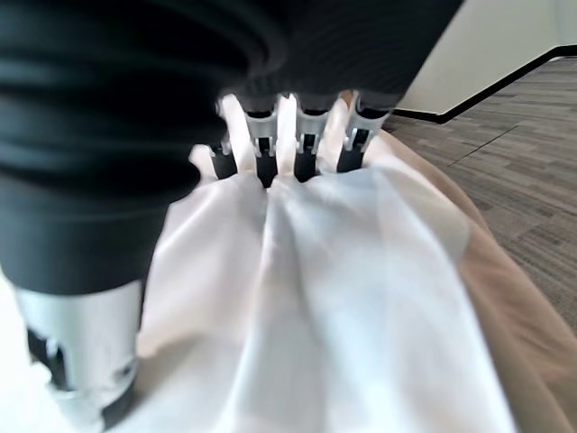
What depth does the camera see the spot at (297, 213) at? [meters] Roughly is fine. ~0.13 meters
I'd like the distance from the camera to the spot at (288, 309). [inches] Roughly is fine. ~4 inches
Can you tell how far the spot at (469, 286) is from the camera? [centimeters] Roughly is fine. ~11 centimeters
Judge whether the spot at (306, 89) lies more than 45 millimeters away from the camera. yes
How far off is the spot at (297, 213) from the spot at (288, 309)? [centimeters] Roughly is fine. ~5 centimeters
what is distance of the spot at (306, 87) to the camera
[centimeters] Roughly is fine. ~8 centimeters
